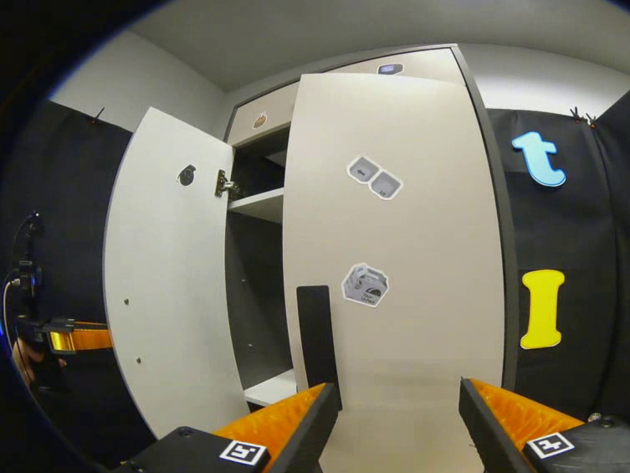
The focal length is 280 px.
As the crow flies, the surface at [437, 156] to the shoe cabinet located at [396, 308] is 23 cm.
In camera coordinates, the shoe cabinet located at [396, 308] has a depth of 30 cm.
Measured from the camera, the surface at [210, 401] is 39 cm away.
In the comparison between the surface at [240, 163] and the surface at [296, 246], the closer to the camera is the surface at [296, 246].
